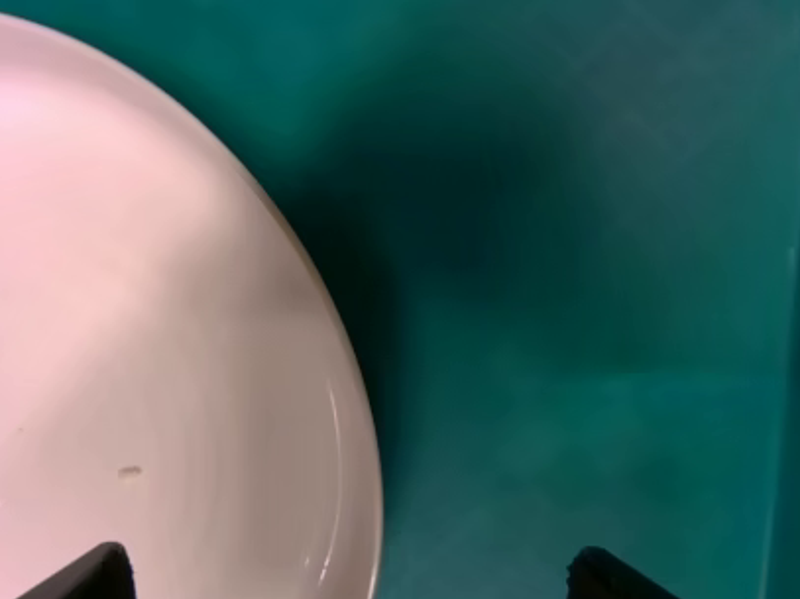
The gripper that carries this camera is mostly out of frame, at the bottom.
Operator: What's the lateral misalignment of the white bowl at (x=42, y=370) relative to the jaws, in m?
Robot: Left by 0.075m
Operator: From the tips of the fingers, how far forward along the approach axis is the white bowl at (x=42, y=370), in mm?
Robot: Approximately 67mm
